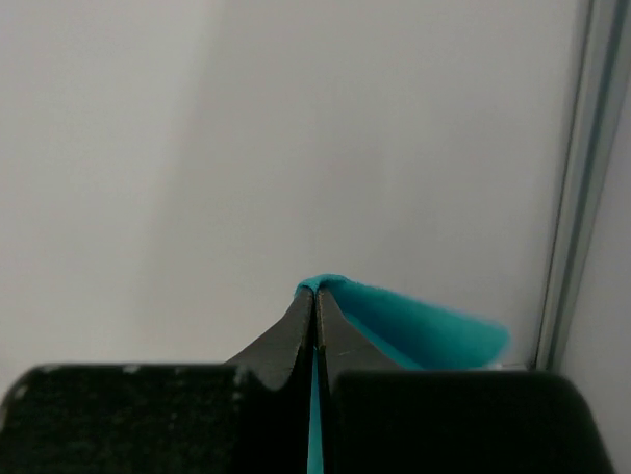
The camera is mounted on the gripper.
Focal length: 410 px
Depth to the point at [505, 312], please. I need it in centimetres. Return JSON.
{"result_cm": 53.3}
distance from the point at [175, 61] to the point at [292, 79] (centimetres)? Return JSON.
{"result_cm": 10.0}
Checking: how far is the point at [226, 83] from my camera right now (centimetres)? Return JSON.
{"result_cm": 35.6}
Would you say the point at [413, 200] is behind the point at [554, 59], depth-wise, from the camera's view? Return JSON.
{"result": true}
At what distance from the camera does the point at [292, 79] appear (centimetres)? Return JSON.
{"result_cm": 34.9}
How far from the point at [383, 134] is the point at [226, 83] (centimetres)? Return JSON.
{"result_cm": 14.6}
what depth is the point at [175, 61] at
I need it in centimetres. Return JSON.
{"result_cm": 34.8}
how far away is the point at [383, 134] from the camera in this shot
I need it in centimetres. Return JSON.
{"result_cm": 37.4}
